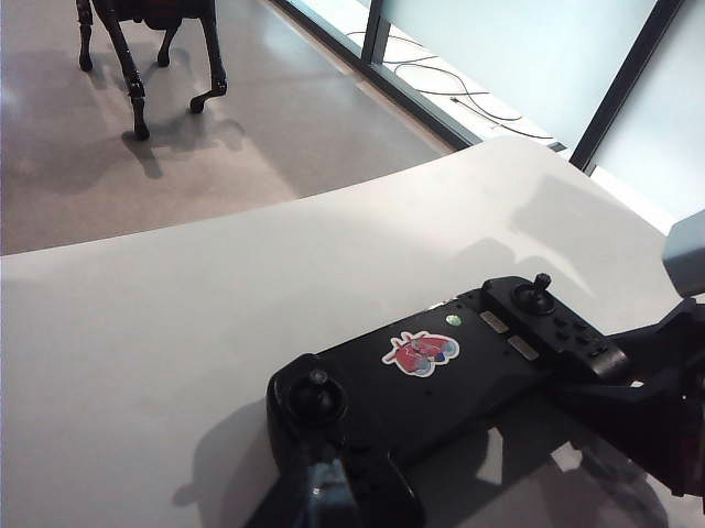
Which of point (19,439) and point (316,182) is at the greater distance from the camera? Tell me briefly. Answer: Point (316,182), by depth.
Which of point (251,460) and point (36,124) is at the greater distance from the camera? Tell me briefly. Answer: Point (36,124), by depth.
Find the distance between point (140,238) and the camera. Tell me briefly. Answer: Somewhere near 36.5 centimeters.
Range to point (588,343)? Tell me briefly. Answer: 32.2 centimeters or so.
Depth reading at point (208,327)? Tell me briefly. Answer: Its depth is about 32.3 centimeters.
